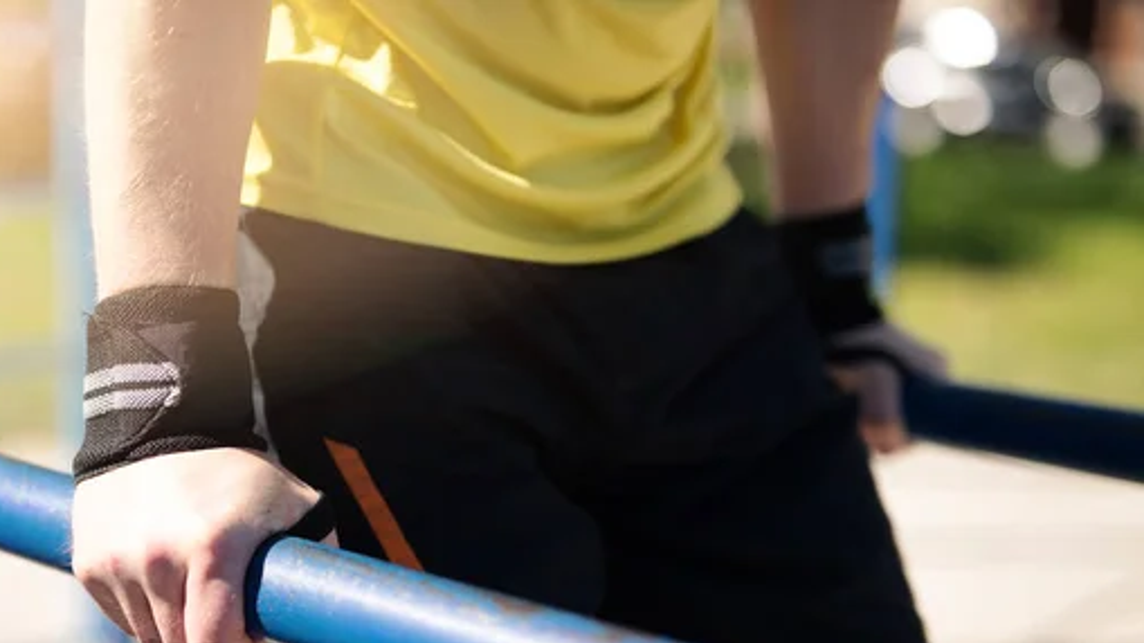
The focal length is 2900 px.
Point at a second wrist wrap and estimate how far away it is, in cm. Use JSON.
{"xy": [832, 268], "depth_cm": 179.3}
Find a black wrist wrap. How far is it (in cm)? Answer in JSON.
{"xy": [165, 378], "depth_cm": 131.2}
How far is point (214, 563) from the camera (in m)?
1.253
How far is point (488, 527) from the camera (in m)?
1.441
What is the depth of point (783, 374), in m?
1.640
